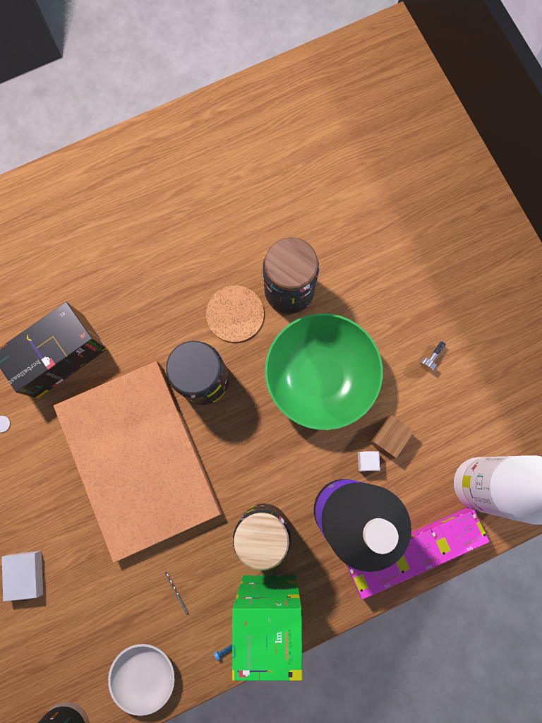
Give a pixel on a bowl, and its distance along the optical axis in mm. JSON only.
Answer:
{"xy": [324, 371], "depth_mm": 883}

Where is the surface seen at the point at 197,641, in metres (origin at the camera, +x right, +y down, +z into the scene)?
(-0.102, 0.385, 0.826)

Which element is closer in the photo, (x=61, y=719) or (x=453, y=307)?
(x=61, y=719)

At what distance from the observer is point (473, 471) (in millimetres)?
786

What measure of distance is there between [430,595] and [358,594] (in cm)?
81.4

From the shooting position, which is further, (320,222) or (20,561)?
(320,222)

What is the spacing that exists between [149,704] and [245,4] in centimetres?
186.2

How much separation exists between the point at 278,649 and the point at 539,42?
149.6cm

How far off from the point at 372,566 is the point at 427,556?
234 mm

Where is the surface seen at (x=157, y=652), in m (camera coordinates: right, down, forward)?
(-0.153, 0.394, 0.813)

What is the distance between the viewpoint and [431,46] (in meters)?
0.966

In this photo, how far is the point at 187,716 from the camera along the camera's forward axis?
4.911 ft

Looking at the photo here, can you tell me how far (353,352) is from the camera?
87.5cm

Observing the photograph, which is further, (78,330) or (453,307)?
(453,307)

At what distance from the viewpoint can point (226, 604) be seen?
0.834 meters

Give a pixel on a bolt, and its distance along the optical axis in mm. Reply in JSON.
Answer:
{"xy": [432, 358], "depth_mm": 871}

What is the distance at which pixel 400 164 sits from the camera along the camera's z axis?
0.940 meters

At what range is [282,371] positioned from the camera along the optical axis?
2.861ft

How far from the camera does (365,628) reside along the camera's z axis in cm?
152.7
